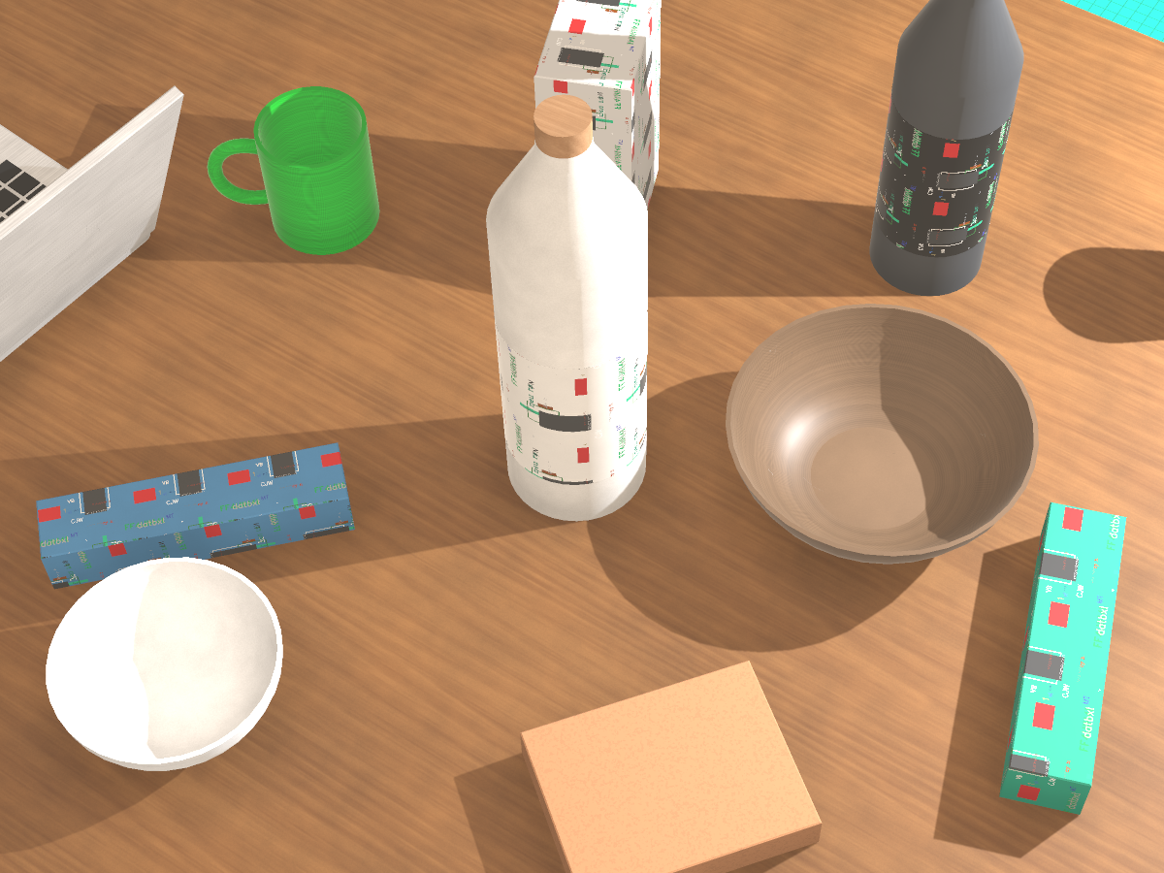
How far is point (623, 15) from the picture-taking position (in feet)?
4.268

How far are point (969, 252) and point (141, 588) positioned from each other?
0.573 metres

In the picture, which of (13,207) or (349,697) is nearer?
(349,697)

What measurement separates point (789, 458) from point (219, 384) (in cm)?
37.4

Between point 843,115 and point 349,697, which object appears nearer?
point 349,697

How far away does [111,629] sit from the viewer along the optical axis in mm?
1223

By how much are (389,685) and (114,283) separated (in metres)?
0.372

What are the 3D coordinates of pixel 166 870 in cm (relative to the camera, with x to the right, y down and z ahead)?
(-23.2, 24.3, 115.3)

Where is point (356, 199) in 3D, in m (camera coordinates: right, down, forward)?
(-0.151, -0.159, 1.386)

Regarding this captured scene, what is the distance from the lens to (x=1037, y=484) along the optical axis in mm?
1292

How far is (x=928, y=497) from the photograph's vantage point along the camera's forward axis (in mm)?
1283

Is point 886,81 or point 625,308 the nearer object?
point 625,308

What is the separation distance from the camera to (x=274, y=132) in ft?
4.581

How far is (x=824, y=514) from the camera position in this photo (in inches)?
50.25

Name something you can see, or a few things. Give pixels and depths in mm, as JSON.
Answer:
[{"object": "box", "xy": [1064, 660], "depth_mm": 1176}, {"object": "bowl", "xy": [165, 663], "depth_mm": 1226}]

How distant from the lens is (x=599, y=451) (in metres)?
1.227

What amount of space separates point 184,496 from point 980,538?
488 mm

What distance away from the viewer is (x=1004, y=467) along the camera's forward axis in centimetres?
126.2
